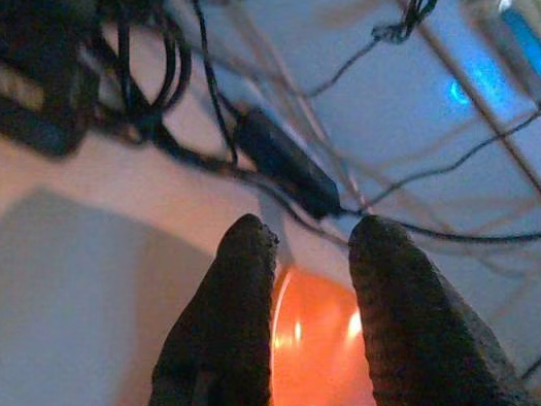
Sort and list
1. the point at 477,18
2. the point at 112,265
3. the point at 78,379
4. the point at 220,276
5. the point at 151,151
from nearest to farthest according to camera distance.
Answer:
1. the point at 220,276
2. the point at 78,379
3. the point at 112,265
4. the point at 151,151
5. the point at 477,18

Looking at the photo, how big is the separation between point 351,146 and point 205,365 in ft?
1.39

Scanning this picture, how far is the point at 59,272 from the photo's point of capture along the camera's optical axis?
0.586ft

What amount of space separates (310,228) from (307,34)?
0.19m

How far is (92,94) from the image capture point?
0.22 meters

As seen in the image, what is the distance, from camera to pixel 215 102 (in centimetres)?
39.7

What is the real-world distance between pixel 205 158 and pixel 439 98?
25.1cm

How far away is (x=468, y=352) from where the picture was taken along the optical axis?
6.0cm

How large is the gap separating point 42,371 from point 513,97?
44.2 centimetres

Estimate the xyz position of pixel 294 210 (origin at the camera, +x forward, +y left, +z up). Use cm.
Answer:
(41.2, -2.3, -0.8)

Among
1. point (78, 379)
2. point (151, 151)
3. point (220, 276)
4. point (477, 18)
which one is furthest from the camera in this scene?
point (477, 18)

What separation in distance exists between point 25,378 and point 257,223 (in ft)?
0.36

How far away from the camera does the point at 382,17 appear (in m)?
0.39

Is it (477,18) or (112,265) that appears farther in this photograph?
(477,18)

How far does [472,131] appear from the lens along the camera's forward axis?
429mm

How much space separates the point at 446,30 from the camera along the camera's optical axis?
15.26 inches

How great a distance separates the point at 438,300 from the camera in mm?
69

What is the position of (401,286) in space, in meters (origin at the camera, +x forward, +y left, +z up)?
(0.073, -0.023, -0.015)

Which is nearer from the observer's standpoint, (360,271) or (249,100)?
(360,271)

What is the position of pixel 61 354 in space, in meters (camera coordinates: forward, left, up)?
(0.158, 0.080, -0.058)

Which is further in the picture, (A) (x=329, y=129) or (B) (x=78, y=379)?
(A) (x=329, y=129)

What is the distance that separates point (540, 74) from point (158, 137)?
334 mm

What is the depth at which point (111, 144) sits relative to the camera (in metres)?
0.26
